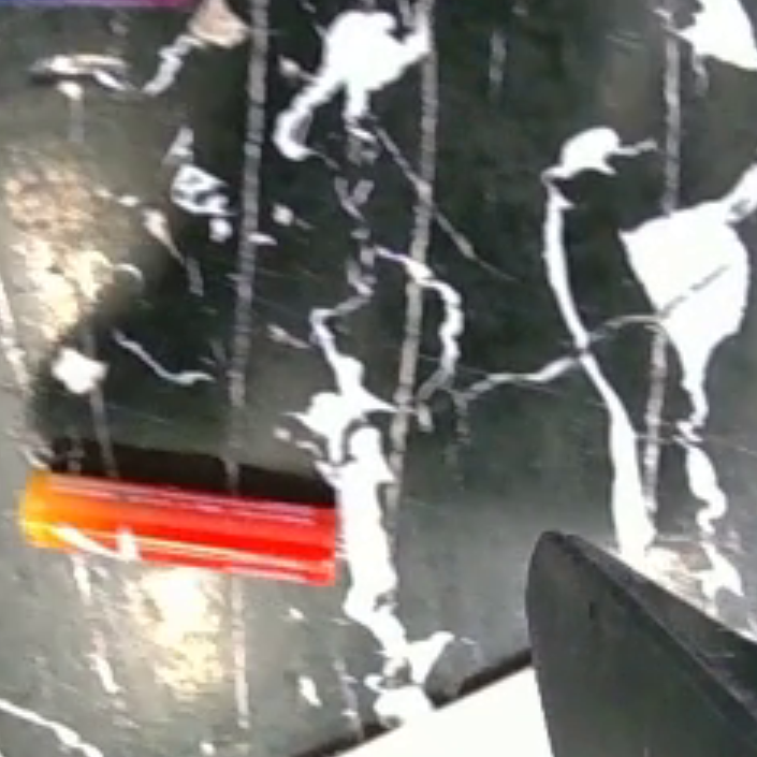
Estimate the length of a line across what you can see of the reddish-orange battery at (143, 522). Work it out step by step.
Real size ≈ 4.3 cm
Edges: (20, 507), (336, 547)
Size in the image = sqrt((336 - 20)^2 + (547 - 507)^2) = 319 px
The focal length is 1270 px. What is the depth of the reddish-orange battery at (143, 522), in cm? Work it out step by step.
Distance = focal length * real size / size in the image = 1270 * 4.3 / 319 = 17.1 cm
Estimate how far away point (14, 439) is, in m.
0.18
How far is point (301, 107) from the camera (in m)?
0.16
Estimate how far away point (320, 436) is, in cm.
17.0
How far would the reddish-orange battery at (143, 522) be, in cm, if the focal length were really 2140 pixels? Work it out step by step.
Distance = focal length * real size / size in the image = 2140 * 4.3 / 319 = 28.8 cm
